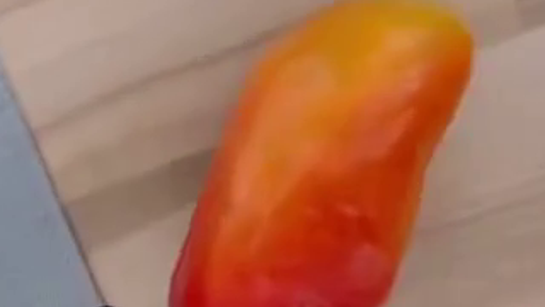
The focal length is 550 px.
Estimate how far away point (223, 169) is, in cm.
14.8
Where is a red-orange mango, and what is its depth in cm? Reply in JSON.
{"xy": [314, 181], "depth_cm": 13.6}
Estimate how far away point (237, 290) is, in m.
0.15
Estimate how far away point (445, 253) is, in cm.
19.2
